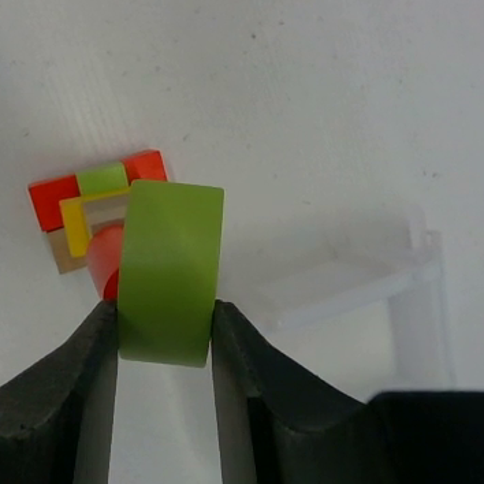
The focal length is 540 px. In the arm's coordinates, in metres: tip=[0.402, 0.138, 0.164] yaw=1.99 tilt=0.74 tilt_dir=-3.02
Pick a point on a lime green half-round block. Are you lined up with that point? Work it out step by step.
Lime green half-round block: at (166, 275)
Where the gripper would land if it went straight down: (168, 300)
Error right in the picture ~ -0.004 m
Error up in the picture ~ 0.009 m
Picture right, in the arm's axes = (cos(yaw), sin(yaw)) = (cos(1.99), sin(1.99)) = (-0.407, 0.913)
Picture up, in the arm's axes = (-sin(yaw), cos(yaw)) = (-0.913, -0.407)
Move = error right * picture right + error up * picture up = -0.004 * (-0.407, 0.913) + 0.009 * (-0.913, -0.407) = (-0.007, -0.007) m
Target = tip + move = (0.402, 0.138) + (-0.007, -0.007) = (0.395, 0.131) m
Length of the move = sqrt((-0.007)**2 + (-0.007)**2) = 0.010 m
Lined up (within 0.02 m)? 0.010 < 0.02, so yes
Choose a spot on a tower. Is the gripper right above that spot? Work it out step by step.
Tower: at (84, 207)
Where the gripper would land if it went straight down: (168, 300)
Error right in the picture ~ -0.012 m
Error up in the picture ~ 0.012 m
Picture right, in the arm's axes = (cos(yaw), sin(yaw)) = (cos(1.99), sin(1.99)) = (-0.407, 0.913)
Picture up, in the arm's axes = (-sin(yaw), cos(yaw)) = (-0.913, -0.407)
Move = error right * picture right + error up * picture up = -0.012 * (-0.407, 0.913) + 0.012 * (-0.913, -0.407) = (-0.006, -0.016) m
Target = tip + move = (0.402, 0.138) + (-0.006, -0.016) = (0.396, 0.122) m
Length of the move = sqrt((-0.006)**2 + (-0.016)**2) = 0.017 m
Lined up (within 0.02 m)? 0.017 < 0.02, so yes
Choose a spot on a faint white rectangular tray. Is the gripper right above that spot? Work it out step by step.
Faint white rectangular tray: at (368, 289)
Where the gripper would land if it went straight down: (168, 300)
Error right in the picture ~ 0.138 m
Error up in the picture ~ -0.036 m (as if seen from straight overhead; perspective puts the point's pixel above the landing spot)
Picture right, in the arm's axes = (cos(yaw), sin(yaw)) = (cos(1.99), sin(1.99)) = (-0.407, 0.913)
Picture up, in the arm's axes = (-sin(yaw), cos(yaw)) = (-0.913, -0.407)
Move = error right * picture right + error up * picture up = 0.138 * (-0.407, 0.913) + (-0.036) * (-0.913, -0.407) = (-0.023, 0.141) m
Target = tip + move = (0.402, 0.138) + (-0.023, 0.141) = (0.379, 0.279) m
Length of the move = sqrt((-0.023)**2 + 0.141**2) = 0.143 m
Lined up (within 0.02 m)? 0.143 >= 0.02, so no
